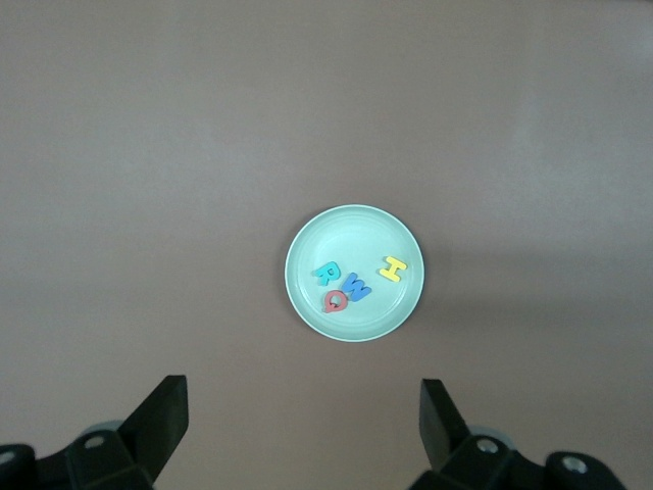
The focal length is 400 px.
[INFO] farther from viewpoint pixel <349, 406> vs pixel <447, 451>: pixel <349, 406>
[INFO] the mint plate at <352, 284> depth (from camera): 58.8 cm
[INFO] distance from camera to pixel <623, 218>: 58.7 cm
[INFO] real distance pixel <447, 451> to the mint plate at <352, 284>: 47.3 cm
